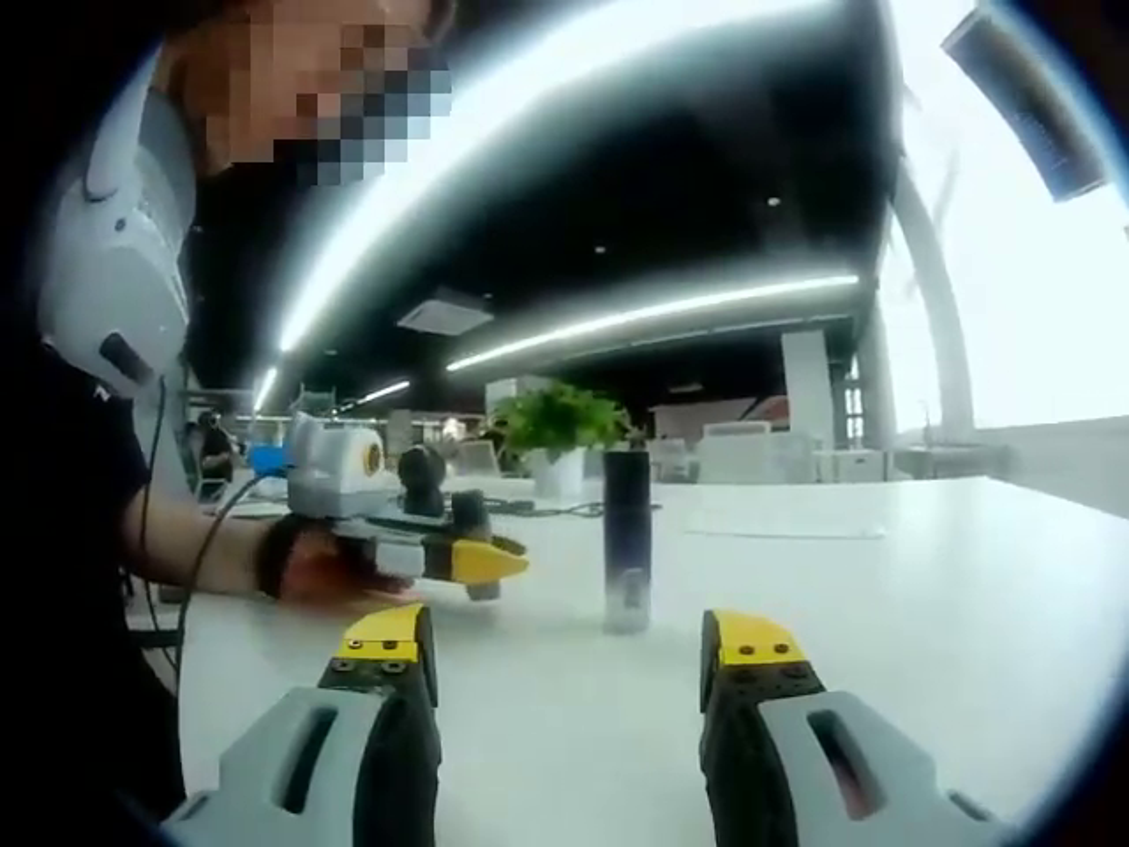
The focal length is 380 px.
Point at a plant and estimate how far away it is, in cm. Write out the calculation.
Position in the image: (558, 419)
Edges: (553, 384), (570, 449)
Span in the image = sqrt((570 - 553)^2 + (449 - 384)^2) = 67 px
Real span ≈ 17.1 cm
Distance = focal length * real span / span in the image = 380 * 17.1 / 67 = 97.0 cm
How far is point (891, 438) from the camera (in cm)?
292.9
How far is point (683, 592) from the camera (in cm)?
29.0
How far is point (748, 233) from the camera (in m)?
2.605
